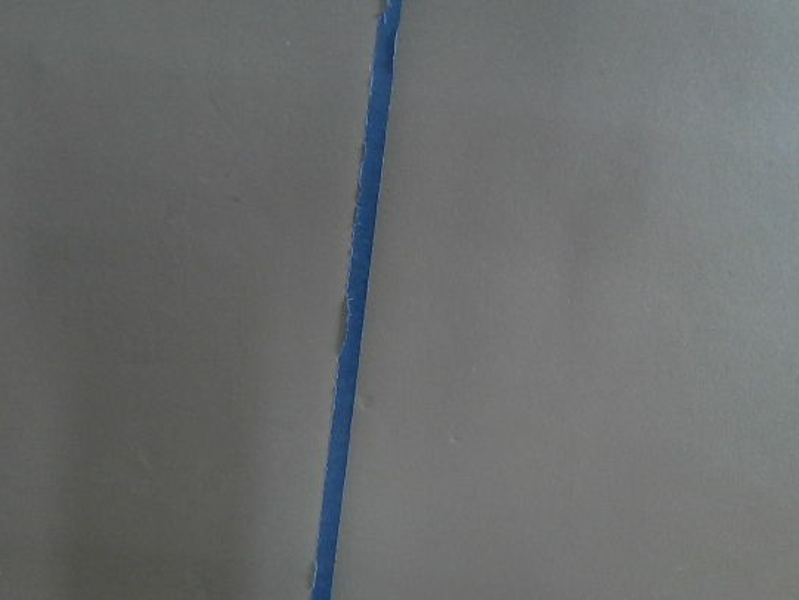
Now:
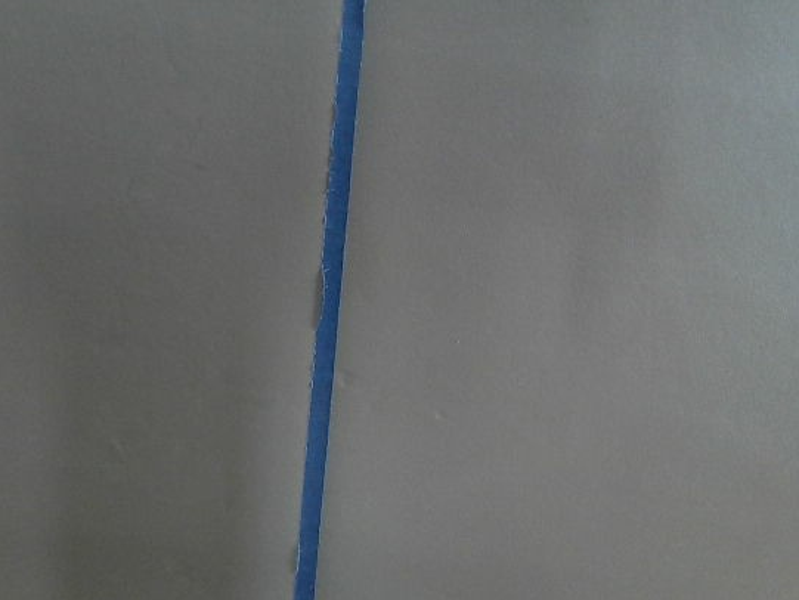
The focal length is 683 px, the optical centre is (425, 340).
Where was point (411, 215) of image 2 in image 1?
[432, 248]
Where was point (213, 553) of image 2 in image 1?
[233, 568]
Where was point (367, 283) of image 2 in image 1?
[388, 311]
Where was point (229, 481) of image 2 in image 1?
[251, 498]
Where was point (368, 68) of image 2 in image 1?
[396, 111]
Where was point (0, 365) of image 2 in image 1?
[35, 382]
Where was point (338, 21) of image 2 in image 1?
[370, 67]
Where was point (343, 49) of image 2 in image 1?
[373, 93]
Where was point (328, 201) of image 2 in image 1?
[354, 234]
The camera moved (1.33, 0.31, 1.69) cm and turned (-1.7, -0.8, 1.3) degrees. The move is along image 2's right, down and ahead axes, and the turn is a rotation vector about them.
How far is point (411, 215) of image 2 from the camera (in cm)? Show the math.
In image 1: (432, 248)
Lens distortion: small
Corrected for the turn = (432, 248) rotated by (1.7, 0.8, -1.3) degrees = (439, 227)
Shift in x = 439 - 411 = 28 px
Pixels from centre = 439 - 425 = 14 px
Depth = (focal length * move right - pixels from centre * move ahead) / shift = (683 * 1.33 - 14 * 1.69) / 28 = (908.39 - 23.66) / 28 = 884.73 / 28 = 31.6 cm
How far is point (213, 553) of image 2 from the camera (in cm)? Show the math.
In image 1: (233, 568)
Lens distortion: small
Corrected for the turn = (233, 568) rotated by (1.7, 0.8, -1.3) degrees = (250, 549)
Shift in x = 250 - 213 = 37 px
Pixels from centre = 250 - 425 = -175 px
Depth = (focal length * move right - pixels from centre * move ahead) / shift = (683 * 1.33 - (-175) * 1.69) / 37 = (908.39 - (-295.75)) / 37 = 1204.14 / 37 = 32.5 cm
